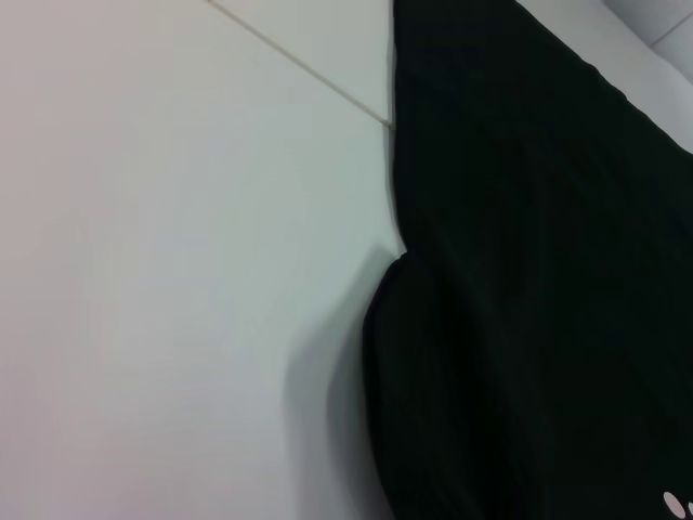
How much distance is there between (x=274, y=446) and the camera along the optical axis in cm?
19.4

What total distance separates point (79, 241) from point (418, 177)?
0.179 m

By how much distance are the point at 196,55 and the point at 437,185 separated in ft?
0.430

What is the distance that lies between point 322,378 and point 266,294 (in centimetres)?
3.4

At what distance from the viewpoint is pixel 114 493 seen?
0.522ft

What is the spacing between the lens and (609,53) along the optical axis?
2.287 ft

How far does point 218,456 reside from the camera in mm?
181

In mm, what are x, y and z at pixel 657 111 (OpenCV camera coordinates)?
(337, -162, 705)

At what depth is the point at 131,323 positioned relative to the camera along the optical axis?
0.604 feet

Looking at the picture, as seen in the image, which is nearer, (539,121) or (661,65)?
(539,121)

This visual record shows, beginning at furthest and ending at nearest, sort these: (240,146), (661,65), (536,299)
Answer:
(661,65) > (536,299) > (240,146)

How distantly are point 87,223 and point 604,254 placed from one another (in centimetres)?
32.4

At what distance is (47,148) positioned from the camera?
197 millimetres

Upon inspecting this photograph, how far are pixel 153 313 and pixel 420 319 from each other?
11.4 centimetres

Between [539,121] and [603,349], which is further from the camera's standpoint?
[539,121]

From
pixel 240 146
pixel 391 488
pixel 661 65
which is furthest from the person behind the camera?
pixel 661 65

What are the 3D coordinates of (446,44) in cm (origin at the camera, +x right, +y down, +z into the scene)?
(6.9, -14.0, 42.4)

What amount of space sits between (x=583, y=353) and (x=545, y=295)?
0.111 ft

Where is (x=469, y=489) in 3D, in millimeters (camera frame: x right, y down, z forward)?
(46, 79, 232)

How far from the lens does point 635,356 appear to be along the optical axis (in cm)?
36.5

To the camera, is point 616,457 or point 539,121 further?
point 539,121

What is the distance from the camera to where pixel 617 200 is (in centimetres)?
47.7

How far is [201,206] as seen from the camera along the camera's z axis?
0.736 ft
